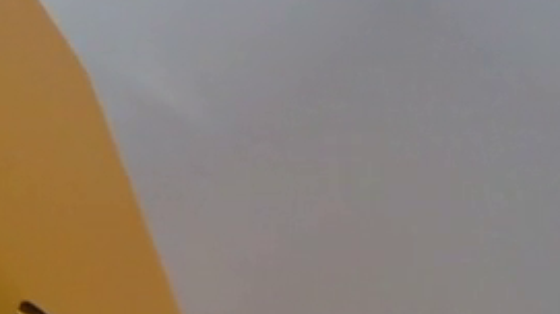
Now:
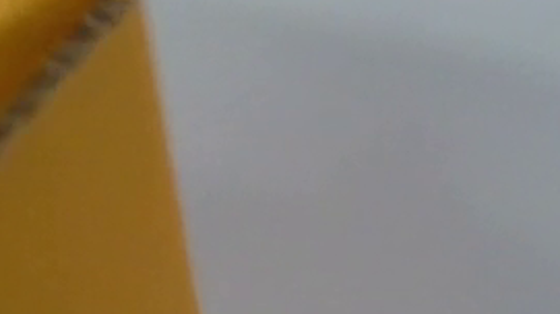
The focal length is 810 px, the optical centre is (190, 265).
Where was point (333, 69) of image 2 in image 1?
out of view
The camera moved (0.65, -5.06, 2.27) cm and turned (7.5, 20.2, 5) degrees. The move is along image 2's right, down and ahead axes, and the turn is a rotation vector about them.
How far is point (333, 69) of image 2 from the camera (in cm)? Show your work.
Same point in image 1: out of view, so can't triangulate
Estimated depth ~ 31.7 cm
